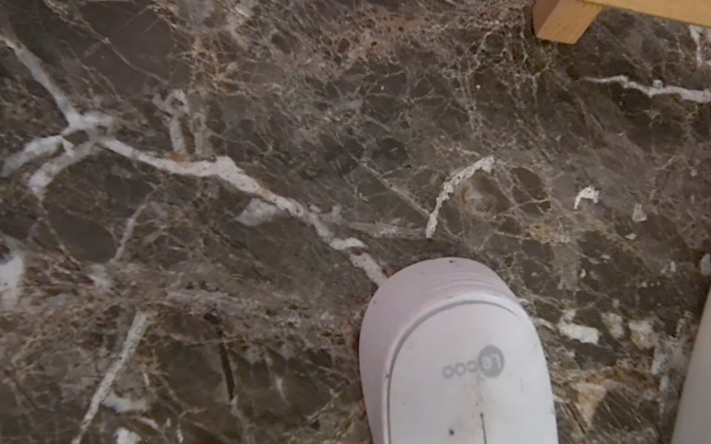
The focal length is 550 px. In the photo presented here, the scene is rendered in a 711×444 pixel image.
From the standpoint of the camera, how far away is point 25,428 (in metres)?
0.165

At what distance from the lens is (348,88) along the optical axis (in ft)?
0.663

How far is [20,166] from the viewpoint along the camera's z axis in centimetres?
17.8

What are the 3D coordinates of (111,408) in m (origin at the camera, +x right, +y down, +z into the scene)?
(-0.072, 0.052, 0.170)

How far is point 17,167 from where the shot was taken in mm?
178

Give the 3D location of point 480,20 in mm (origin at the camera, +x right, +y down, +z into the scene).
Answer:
(50, -75, 218)

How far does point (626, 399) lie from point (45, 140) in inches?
8.55

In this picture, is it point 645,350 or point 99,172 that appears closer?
point 99,172

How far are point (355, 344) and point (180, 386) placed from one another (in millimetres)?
56

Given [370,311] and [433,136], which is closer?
[370,311]

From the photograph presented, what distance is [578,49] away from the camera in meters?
0.224

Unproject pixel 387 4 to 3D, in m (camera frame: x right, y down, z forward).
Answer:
(0.013, -0.077, 0.211)

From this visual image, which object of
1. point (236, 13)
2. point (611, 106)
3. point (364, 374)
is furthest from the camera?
point (611, 106)

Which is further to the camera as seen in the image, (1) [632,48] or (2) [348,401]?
(1) [632,48]

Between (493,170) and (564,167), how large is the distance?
0.031 metres

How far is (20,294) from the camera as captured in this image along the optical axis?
0.171m

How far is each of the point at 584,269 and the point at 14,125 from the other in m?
0.200

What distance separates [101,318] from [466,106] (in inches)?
5.59

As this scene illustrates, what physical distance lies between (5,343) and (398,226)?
123 mm

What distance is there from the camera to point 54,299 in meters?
0.172

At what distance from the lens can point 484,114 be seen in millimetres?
211

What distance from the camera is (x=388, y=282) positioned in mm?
178

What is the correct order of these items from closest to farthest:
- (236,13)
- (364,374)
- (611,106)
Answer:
(364,374), (236,13), (611,106)
